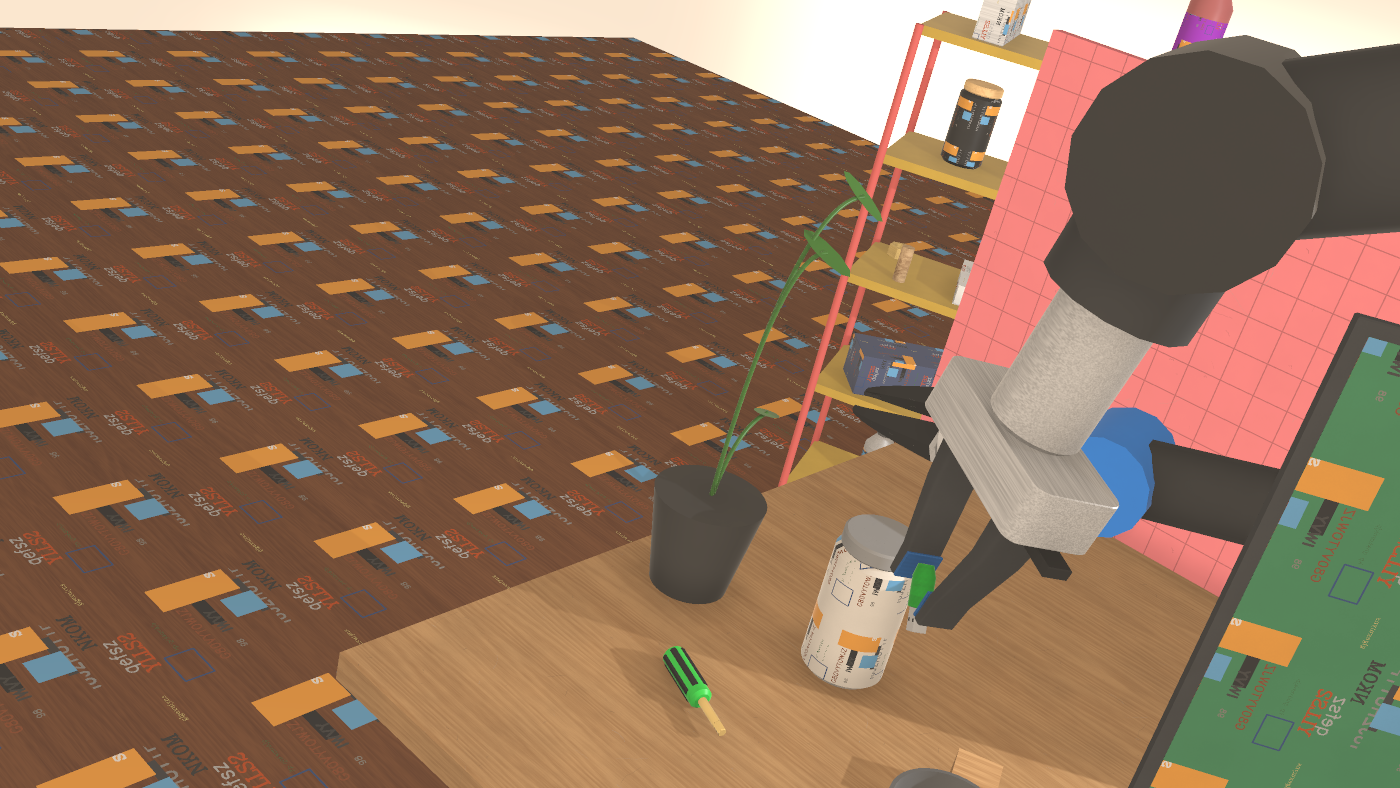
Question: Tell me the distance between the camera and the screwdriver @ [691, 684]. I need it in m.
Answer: 1.09 metres

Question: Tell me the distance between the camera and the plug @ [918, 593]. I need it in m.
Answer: 0.67 metres

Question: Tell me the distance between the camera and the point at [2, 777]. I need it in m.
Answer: 1.80 metres

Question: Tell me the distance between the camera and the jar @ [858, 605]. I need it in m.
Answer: 1.13 metres

